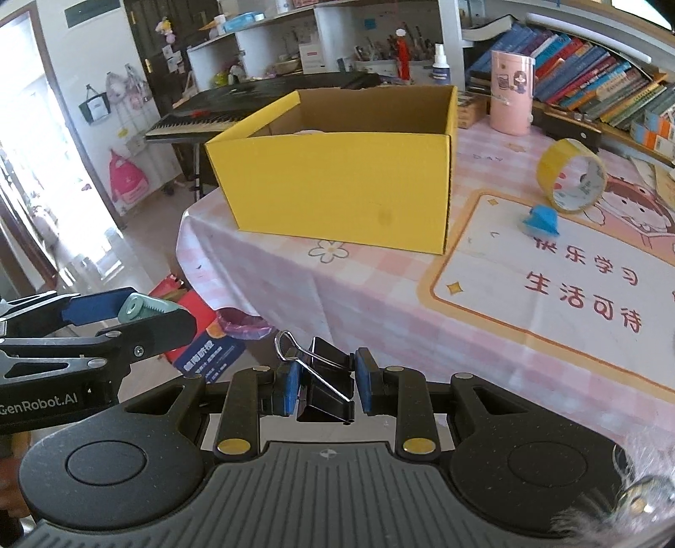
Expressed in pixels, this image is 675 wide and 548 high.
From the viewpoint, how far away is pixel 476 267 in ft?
0.88

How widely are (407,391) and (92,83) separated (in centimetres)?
271.5

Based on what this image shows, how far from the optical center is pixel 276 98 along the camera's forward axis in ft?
2.50

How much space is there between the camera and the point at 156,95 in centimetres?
192.5

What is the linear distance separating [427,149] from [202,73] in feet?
4.84

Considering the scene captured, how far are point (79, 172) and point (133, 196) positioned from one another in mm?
594

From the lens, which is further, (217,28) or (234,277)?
(217,28)

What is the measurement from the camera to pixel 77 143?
163.9 cm

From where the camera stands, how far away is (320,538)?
0.113 ft

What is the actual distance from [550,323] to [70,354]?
30.6 cm

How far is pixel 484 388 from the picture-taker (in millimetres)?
78

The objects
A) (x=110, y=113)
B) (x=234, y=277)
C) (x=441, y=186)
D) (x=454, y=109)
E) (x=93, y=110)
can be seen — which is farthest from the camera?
(x=110, y=113)

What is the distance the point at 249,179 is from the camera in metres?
0.30

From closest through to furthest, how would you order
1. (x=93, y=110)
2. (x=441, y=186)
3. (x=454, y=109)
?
(x=441, y=186)
(x=454, y=109)
(x=93, y=110)

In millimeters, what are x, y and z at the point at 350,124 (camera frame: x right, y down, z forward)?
(36, -231, 429)

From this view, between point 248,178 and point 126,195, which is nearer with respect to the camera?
point 248,178

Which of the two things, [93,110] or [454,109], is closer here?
[454,109]

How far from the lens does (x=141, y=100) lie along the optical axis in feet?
6.14

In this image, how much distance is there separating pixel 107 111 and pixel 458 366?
2635mm

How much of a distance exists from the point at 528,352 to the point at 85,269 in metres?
2.63

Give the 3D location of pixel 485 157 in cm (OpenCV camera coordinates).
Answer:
(24.8, -18.9, 41.9)

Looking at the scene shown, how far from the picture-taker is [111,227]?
2235 mm

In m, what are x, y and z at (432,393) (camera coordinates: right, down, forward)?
(0.031, 0.034, 0.085)
